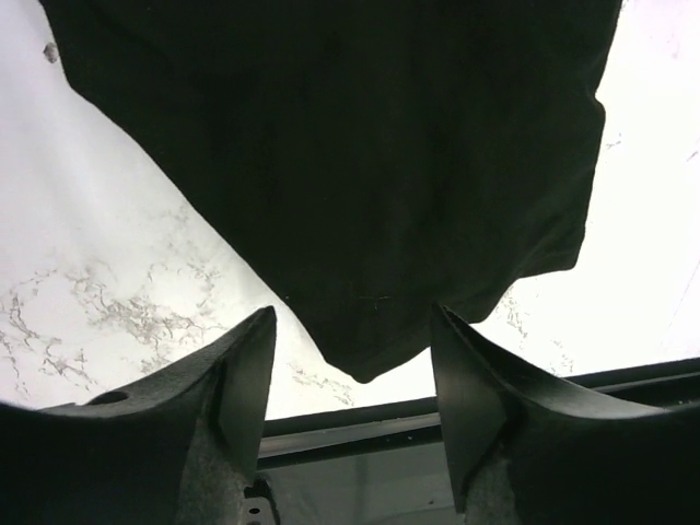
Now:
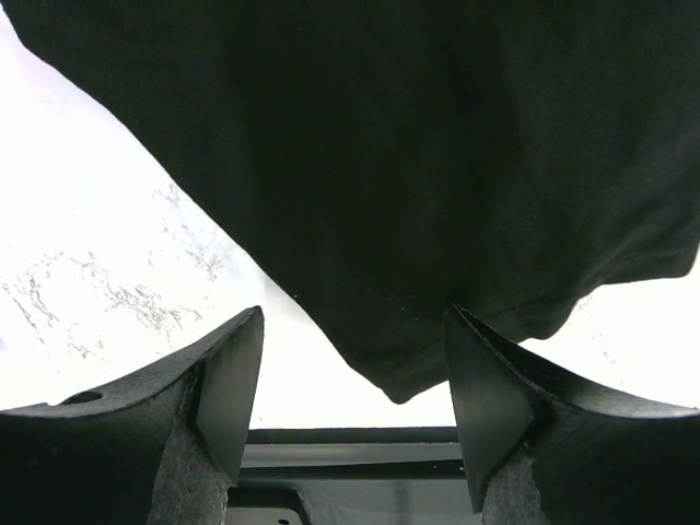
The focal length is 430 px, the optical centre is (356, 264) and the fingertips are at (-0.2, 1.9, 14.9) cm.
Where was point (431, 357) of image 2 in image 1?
[397, 349]
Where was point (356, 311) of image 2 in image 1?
[336, 309]
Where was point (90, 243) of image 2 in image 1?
[88, 259]
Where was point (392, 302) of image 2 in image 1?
[367, 301]
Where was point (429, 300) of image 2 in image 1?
[398, 299]
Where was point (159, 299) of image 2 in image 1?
[153, 309]
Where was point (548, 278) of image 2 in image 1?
[487, 275]
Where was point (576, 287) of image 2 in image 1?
[505, 281]
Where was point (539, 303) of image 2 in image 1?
[480, 295]
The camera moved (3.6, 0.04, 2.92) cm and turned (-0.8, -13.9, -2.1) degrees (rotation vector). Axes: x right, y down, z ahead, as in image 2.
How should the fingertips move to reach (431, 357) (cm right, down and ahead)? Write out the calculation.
Match in image 1: (397, 349)
Lens distortion: small
Corrected for the turn = (397, 349) rotated by (0.8, 13.9, 2.1) degrees = (503, 351)
Disparity in x = 503 - 431 = 72 px
Pixels from centre = 503 - 356 = 147 px
Depth = (focal length · move right - pixels from centre · move ahead) / disparity = (430 · 3.6 - 147 · 2.92) / 72 = (1548 - 429.24) / 72 = 1118.76 / 72 = 15.5 cm
Right of the camera = (x - centre x) · depth / focal length = (431 - 356) · 15.5 / 430 = 2.7 cm
Down from the camera = (y - centre y) · depth / focal length = (357 - 264) · 15.5 / 430 = 3.4 cm
From the fingertips = (right, down, depth) - fingertips = (2.7, 3.4, 15.5) - (-0.2, 1.9, 14.9) = (2.9, 1.5, 0.6) cm
Would closing now pinch that exact spot? maybe
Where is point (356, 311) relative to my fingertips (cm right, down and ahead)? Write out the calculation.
Match in image 1: (336, 309)
Lens distortion: small
Corrected for the turn = (336, 309) rotated by (0.8, 13.9, 2.1) degrees = (440, 305)
Disparity in x = 440 - 356 = 84 px
Pixels from centre = 440 - 356 = 84 px
Depth = (focal length · move right - pixels from centre · move ahead) / disparity = (430 · 3.6 - 84 · 2.92) / 84 = (1548 - 245.28) / 84 = 1302.72 / 84 = 15.5 cm
Right of the camera = (x - centre x) · depth / focal length = (356 - 356) · 15.5 / 430 = 0.0 cm
Down from the camera = (y - centre y) · depth / focal length = (311 - 264) · 15.5 / 430 = 1.7 cm
From the fingertips = (right, down, depth) - fingertips = (0.0, 1.7, 15.5) - (-0.2, 1.9, 14.9) = (0.2, -0.2, 0.6) cm
Would closing now pinch that exact spot? yes
